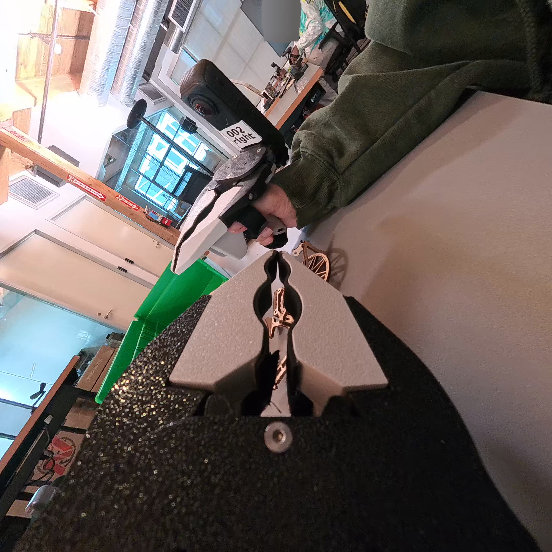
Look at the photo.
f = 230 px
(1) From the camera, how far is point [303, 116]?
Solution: 190.5 centimeters.
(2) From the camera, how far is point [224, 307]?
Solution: 9.0 centimeters.
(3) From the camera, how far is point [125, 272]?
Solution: 409.0 centimeters.
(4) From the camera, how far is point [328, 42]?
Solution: 221.1 centimeters.
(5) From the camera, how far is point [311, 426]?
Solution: 5.1 centimeters.
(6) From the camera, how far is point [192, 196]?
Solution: 214.3 centimeters.
